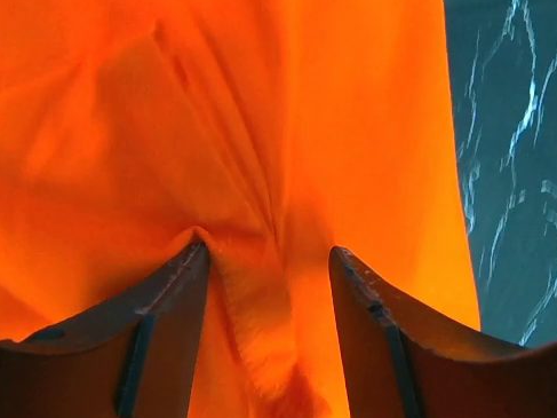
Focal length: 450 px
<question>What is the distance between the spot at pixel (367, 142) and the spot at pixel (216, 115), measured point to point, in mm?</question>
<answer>About 52 mm.</answer>
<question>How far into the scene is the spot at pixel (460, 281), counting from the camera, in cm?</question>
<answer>It's about 18.5 cm away.</answer>
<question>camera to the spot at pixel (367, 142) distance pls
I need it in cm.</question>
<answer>15.3 cm or so.</answer>
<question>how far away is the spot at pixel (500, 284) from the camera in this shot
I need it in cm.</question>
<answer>Close to 20.5 cm.</answer>
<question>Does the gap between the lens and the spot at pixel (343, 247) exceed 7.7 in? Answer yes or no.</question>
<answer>No</answer>
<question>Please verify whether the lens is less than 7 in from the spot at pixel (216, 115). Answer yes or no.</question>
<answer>Yes</answer>
